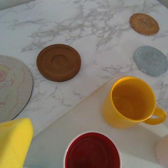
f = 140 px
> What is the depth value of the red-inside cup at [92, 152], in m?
0.264 m.
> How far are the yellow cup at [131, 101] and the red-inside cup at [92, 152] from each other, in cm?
13.4 cm.
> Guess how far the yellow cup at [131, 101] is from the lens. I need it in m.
0.310 m.
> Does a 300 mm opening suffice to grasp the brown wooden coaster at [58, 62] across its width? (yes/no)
Yes.
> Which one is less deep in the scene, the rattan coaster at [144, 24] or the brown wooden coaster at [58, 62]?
The brown wooden coaster.
